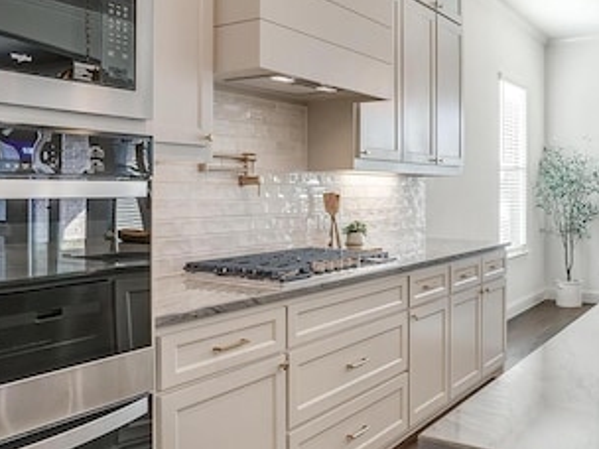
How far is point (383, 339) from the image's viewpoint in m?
2.90

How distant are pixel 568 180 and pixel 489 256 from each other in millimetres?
3151

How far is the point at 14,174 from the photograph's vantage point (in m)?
1.50

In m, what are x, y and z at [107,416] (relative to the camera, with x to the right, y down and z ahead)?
(-0.48, 0.49, 1.72)

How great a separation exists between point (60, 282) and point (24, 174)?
277 millimetres

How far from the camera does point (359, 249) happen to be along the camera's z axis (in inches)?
135

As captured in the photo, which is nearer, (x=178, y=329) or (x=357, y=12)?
(x=178, y=329)

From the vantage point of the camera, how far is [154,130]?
2191mm

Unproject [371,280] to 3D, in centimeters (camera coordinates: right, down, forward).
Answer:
(31, 24, 276)

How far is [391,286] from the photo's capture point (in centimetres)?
293

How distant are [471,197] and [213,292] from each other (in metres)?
3.60

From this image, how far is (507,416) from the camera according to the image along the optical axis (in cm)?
93

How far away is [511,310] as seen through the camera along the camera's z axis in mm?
6183

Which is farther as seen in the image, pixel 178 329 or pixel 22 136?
pixel 178 329

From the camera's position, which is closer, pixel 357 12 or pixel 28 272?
pixel 28 272

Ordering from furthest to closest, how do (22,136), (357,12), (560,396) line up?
(357,12), (22,136), (560,396)

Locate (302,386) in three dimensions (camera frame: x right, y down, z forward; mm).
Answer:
(18, 596, 2426)

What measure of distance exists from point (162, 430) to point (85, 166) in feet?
2.60

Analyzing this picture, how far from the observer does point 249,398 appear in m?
2.20

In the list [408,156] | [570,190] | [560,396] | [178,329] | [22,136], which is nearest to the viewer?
[560,396]

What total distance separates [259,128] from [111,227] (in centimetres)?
142

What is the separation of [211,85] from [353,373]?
1294mm

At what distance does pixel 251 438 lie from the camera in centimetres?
222
